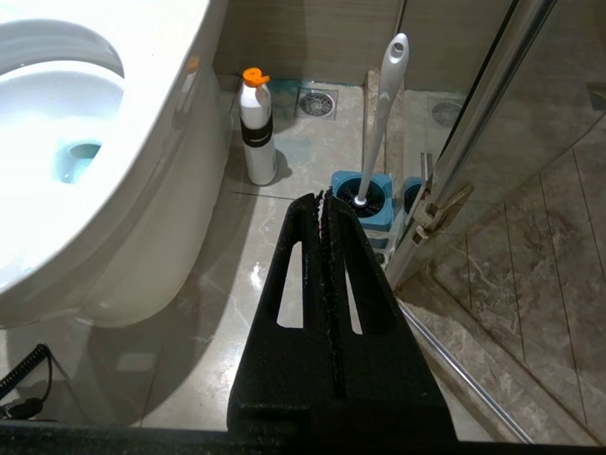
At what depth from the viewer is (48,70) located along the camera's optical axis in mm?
563

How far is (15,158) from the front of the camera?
577 mm

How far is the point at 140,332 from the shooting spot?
72.2cm

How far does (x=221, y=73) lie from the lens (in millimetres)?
1044

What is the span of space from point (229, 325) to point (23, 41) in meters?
0.54

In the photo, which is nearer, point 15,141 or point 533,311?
point 15,141

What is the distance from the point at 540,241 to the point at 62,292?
32.43 inches

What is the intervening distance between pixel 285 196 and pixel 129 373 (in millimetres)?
453

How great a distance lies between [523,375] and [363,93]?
699 mm

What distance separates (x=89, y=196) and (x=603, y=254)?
35.30 inches

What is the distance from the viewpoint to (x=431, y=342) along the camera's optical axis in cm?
67.8

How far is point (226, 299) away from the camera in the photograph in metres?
0.76

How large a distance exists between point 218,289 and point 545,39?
24.79 inches

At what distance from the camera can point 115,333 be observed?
28.37 inches

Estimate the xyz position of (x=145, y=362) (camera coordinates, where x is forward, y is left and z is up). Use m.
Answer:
(0.697, 0.276, -0.237)

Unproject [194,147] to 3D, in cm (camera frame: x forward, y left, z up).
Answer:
(70.0, 19.0, 13.9)

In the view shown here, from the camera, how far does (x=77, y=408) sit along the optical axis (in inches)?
25.93

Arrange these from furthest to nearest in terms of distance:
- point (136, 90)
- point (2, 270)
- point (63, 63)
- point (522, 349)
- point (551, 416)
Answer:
point (522, 349)
point (551, 416)
point (63, 63)
point (136, 90)
point (2, 270)

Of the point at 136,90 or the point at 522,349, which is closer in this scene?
the point at 136,90

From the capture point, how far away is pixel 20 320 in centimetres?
40.5

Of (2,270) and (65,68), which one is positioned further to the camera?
(65,68)

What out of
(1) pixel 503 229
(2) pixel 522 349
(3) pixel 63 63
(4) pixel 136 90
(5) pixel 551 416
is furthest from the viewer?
(1) pixel 503 229

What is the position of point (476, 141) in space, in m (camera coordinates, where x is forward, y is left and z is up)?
(0.370, -0.154, 0.076)
